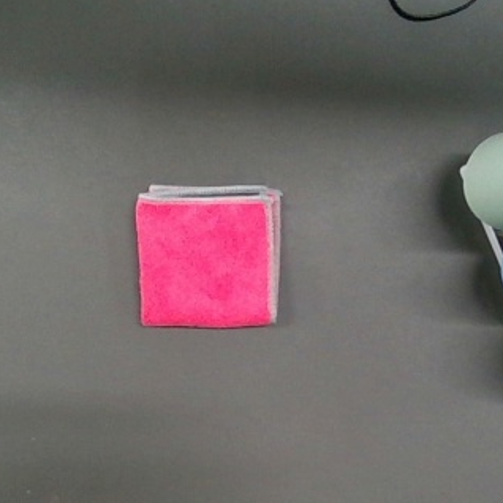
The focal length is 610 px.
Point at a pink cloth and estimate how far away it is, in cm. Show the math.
Location: (208, 242)
Endpoints: (139, 257), (279, 257)
Apparent size = 279 - 139 = 140 px
Real size: about 12.1 cm
Distance = focal length * real size / apparent size = 610 * 12.1 / 140 = 52.7 cm
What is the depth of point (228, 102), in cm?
53.2
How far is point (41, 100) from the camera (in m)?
0.533
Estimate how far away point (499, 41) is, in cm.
52.3
